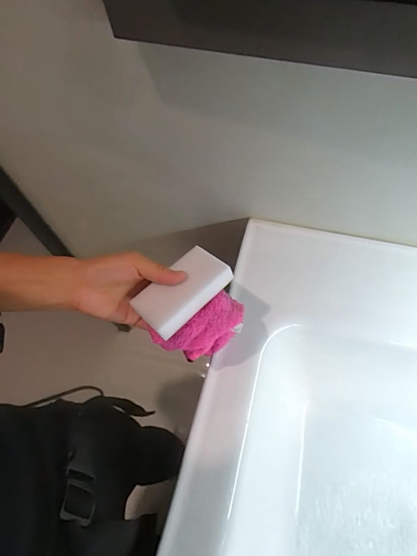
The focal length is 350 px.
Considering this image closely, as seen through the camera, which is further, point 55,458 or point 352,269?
point 352,269

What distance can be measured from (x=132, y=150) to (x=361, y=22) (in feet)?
1.186

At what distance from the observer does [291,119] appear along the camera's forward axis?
15.27 inches

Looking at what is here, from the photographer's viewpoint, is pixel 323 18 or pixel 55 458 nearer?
pixel 323 18

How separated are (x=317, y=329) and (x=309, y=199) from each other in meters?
0.194

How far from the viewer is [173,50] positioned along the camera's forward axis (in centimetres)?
33.7

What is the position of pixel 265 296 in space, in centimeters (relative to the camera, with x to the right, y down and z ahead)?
(8.6, 2.5, 52.2)

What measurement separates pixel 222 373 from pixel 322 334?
15.8 cm

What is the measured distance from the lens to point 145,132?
1.604ft

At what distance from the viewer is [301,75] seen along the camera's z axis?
1.037ft

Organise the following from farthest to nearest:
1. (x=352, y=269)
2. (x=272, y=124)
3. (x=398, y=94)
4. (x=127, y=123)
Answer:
(x=352, y=269) > (x=127, y=123) > (x=272, y=124) > (x=398, y=94)

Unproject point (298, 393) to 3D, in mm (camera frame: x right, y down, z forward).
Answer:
(135, 168, 526)

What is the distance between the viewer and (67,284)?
365mm

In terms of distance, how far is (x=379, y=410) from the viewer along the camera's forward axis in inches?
19.91

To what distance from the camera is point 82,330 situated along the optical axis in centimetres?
133.5

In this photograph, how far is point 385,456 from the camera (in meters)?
0.500

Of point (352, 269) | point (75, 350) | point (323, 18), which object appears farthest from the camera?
point (75, 350)

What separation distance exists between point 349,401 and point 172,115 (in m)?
0.473

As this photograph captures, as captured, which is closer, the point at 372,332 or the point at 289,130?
the point at 289,130

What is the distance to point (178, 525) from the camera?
404mm

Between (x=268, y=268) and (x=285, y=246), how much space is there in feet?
0.159

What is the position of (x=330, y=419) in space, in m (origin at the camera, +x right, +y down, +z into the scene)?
(0.181, 0.204, 0.518)

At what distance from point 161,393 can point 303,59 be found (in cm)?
116.0
